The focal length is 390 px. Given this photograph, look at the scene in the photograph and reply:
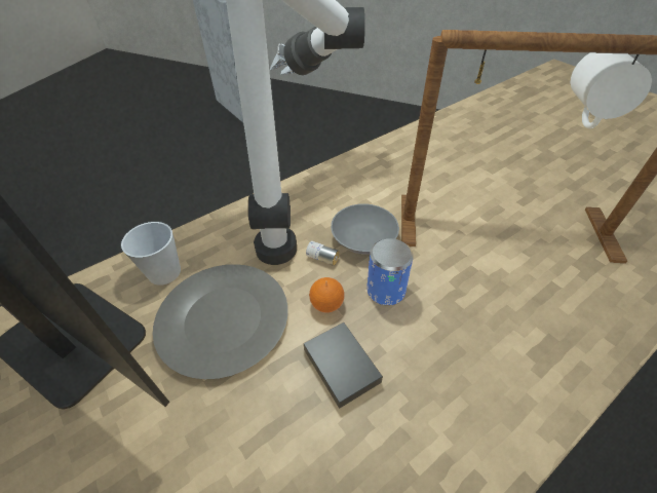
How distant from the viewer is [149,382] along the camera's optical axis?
457 millimetres

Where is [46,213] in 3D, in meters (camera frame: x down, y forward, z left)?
(-0.199, 2.311, 1.677)

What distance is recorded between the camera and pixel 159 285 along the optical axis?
0.766m

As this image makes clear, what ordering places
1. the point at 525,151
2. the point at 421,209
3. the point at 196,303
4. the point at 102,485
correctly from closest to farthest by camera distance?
the point at 102,485 < the point at 196,303 < the point at 421,209 < the point at 525,151

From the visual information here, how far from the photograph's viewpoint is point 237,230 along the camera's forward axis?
867 mm

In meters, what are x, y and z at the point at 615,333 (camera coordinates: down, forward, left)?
(0.151, 0.678, -0.501)

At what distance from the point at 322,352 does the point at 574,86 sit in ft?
2.070

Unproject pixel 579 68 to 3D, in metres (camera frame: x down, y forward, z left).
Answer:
(-0.304, 0.662, -0.428)

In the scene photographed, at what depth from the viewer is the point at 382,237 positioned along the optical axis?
32.93 inches

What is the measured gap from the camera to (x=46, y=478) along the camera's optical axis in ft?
1.772

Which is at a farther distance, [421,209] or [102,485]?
[421,209]

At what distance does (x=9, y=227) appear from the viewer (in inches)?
10.43

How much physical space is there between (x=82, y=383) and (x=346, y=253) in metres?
0.516

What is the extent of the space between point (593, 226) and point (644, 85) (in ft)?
1.086

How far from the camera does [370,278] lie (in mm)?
701

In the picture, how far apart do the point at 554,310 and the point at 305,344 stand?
18.11 inches

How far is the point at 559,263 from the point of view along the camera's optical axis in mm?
787

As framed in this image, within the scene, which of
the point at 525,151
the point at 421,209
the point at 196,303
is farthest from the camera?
the point at 525,151

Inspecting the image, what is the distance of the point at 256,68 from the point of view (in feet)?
1.899

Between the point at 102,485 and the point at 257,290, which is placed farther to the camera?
the point at 257,290

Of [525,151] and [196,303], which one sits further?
[525,151]

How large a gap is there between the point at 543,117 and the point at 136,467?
4.324 ft

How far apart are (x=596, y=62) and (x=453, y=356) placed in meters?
0.536
